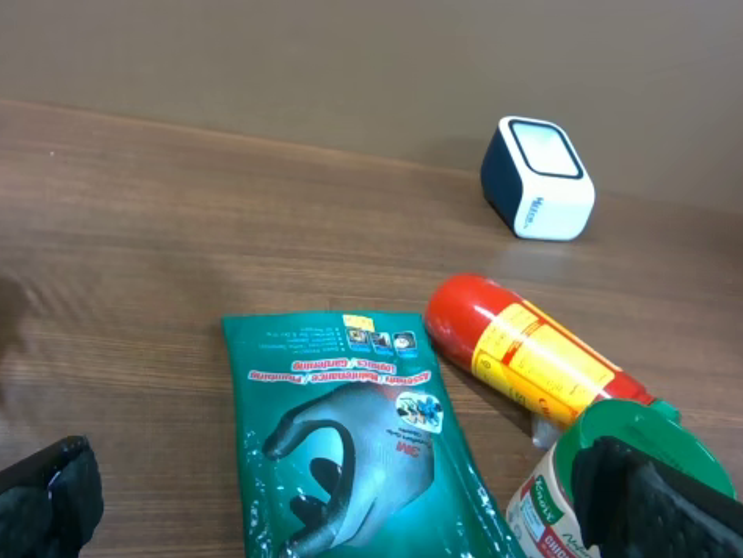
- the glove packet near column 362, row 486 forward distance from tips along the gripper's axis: 0.11m
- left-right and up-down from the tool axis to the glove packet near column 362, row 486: right: 0.01m / down: 0.13m
